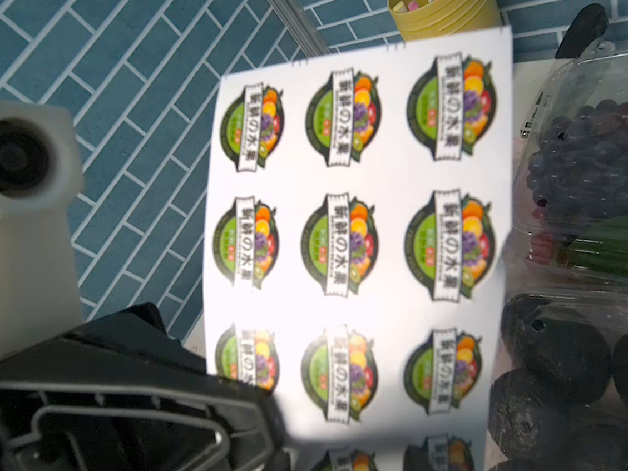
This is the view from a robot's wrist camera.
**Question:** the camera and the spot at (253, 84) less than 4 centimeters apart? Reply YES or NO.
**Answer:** NO.

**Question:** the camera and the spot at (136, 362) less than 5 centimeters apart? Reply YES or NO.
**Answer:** NO.

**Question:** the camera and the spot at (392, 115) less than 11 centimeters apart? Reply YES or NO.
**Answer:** YES.

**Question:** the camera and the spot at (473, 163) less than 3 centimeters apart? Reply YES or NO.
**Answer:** NO.

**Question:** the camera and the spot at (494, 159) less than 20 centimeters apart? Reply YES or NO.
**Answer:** YES.

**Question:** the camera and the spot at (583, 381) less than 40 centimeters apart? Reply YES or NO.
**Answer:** YES.

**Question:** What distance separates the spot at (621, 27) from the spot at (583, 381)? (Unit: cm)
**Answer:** 42.7 centimeters.

